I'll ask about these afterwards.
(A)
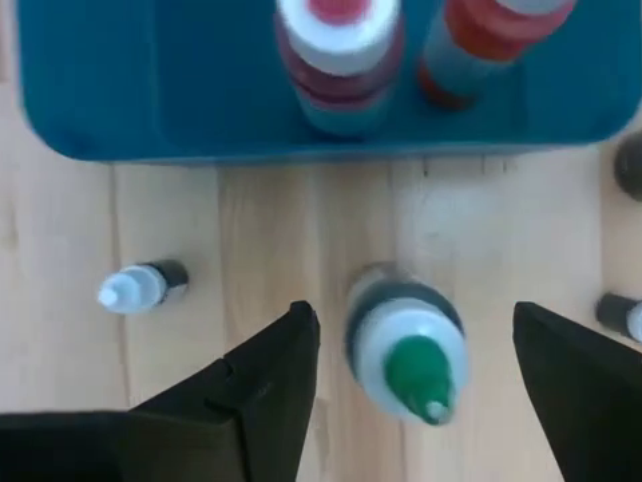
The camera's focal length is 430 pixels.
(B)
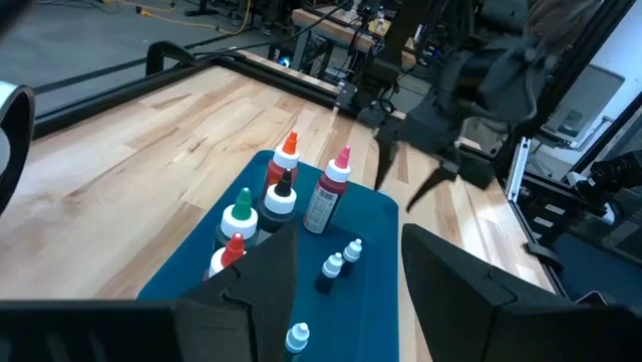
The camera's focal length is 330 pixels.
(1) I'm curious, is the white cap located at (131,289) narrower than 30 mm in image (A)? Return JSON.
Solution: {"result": true}
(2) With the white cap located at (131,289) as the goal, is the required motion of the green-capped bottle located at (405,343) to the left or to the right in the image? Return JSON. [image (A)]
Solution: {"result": "left"}
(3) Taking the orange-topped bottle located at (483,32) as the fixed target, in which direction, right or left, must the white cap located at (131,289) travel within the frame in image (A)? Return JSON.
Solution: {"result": "right"}
